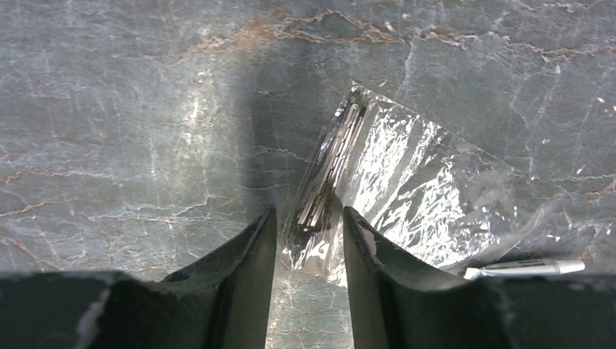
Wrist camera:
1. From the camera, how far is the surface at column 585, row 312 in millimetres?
31
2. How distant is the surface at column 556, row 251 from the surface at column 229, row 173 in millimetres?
192
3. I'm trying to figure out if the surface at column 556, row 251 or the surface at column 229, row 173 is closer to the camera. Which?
surface at column 229, row 173
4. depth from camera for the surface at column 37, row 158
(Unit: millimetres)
129
